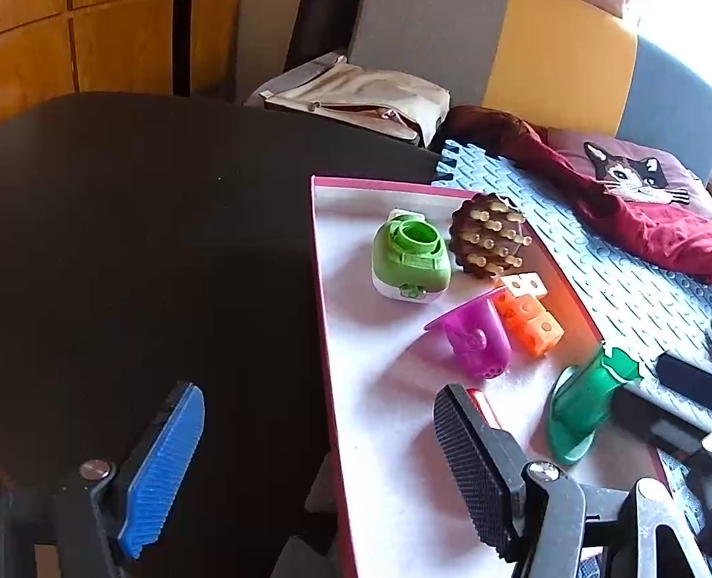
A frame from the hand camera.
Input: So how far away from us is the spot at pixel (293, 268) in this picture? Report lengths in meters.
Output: about 0.305 meters
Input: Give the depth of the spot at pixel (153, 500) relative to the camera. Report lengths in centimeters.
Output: about 7.2 centimeters
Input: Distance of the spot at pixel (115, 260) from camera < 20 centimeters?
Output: nope
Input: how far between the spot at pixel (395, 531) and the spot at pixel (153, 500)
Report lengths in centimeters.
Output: about 13.0 centimeters
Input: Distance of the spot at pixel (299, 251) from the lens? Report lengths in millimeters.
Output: about 319 millimeters
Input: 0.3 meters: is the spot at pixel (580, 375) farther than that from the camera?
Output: nope
